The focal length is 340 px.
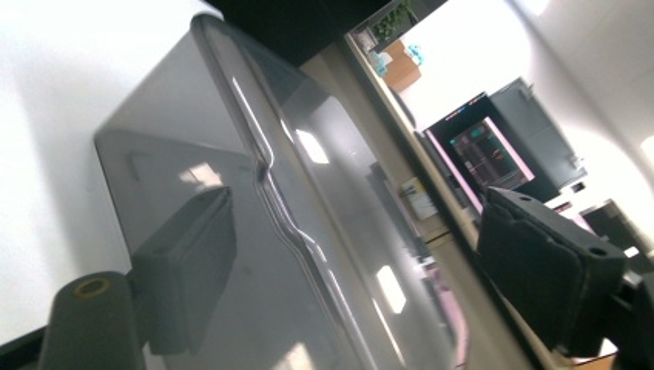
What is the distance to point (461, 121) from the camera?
1.71 m

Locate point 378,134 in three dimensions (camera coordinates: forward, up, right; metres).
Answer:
(1.499, 0.221, 0.233)

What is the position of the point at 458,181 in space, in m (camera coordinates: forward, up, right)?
(1.695, 0.016, 0.671)

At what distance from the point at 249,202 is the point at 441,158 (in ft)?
5.66

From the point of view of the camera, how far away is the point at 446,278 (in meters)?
1.39

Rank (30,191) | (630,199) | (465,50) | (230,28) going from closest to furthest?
(30,191), (230,28), (630,199), (465,50)

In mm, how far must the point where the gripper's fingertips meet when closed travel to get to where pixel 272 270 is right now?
48

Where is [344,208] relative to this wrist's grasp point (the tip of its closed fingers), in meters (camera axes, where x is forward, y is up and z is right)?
(0.062, -0.006, 0.001)

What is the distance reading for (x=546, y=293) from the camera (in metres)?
0.07

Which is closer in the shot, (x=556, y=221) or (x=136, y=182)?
(x=556, y=221)

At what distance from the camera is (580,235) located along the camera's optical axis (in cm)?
6.9

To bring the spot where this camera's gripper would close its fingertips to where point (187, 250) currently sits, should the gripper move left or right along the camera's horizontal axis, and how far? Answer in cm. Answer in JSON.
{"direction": "left", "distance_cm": 3.6}

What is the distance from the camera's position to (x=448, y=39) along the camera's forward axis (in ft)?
12.53

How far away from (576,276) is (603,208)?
4.17m

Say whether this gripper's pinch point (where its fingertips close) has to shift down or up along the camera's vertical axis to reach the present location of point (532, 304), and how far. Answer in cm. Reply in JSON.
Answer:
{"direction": "down", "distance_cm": 2.1}

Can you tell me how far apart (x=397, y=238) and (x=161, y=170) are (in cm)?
14.8

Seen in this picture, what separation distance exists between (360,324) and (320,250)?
0.03m

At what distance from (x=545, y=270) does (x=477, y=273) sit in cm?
104.2

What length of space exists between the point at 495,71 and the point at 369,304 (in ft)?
13.51

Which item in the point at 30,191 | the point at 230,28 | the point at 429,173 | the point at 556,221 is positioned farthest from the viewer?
the point at 429,173

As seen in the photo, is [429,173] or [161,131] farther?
[429,173]

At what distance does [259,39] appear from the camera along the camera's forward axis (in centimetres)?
132.7

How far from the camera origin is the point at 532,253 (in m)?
0.08

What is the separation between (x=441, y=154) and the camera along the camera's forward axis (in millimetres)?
1742

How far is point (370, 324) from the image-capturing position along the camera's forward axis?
0.430 feet

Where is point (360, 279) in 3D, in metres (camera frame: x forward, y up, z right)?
(0.143, -0.041, 0.014)

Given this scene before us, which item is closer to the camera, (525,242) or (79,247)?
(525,242)
